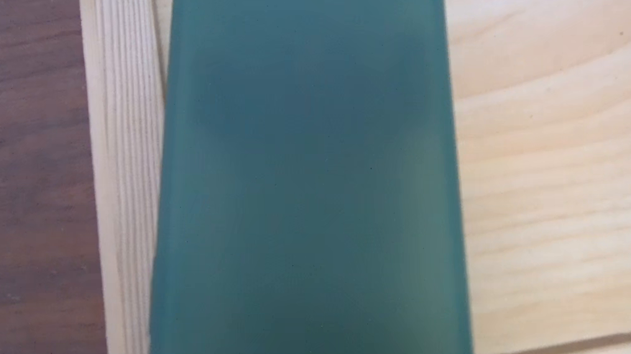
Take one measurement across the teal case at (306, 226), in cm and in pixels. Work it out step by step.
True size ~ 6.8 cm
Opposite edges: (158, 226), (461, 226)
Size in pixels = 461 - 158 = 303 px
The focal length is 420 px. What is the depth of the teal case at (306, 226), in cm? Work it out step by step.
Distance = focal length * true size / size in pixels = 420 * 6.8 / 303 = 9.4 cm
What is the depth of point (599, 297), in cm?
12.3
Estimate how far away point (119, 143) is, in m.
0.137
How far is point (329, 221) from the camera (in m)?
0.092
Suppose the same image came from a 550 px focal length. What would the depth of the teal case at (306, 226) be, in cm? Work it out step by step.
Distance = focal length * true size / size in pixels = 550 * 6.8 / 303 = 12.3 cm
